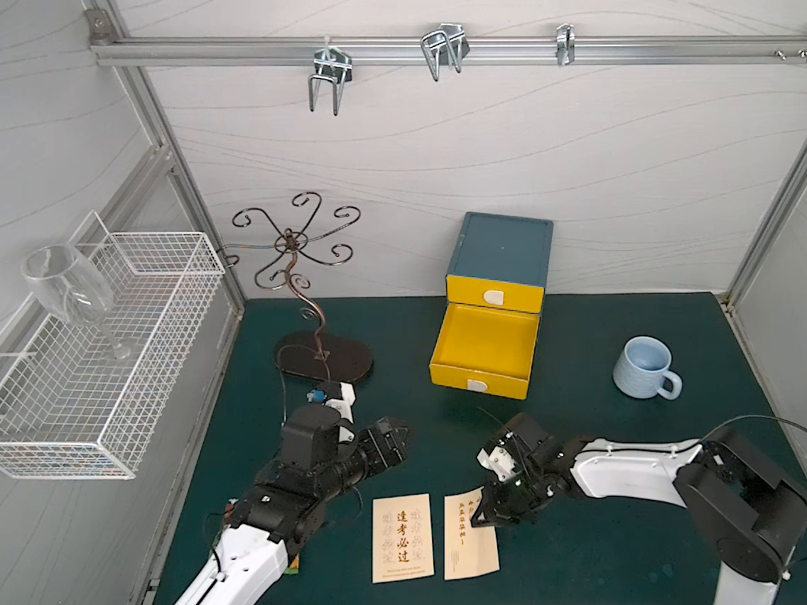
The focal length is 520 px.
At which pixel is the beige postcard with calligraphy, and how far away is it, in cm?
(402, 542), 87.2 cm
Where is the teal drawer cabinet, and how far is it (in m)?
(495, 247), 1.027 m
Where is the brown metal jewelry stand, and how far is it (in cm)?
(324, 356), 111.2 cm
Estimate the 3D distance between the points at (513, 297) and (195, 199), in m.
0.65
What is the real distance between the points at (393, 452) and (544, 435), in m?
0.22
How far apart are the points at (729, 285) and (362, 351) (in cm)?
88.0
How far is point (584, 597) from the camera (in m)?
0.83
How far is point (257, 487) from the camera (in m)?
0.61
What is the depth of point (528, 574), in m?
0.84
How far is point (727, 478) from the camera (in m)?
0.56
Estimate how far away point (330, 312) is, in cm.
100.6
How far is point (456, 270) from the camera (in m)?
0.98
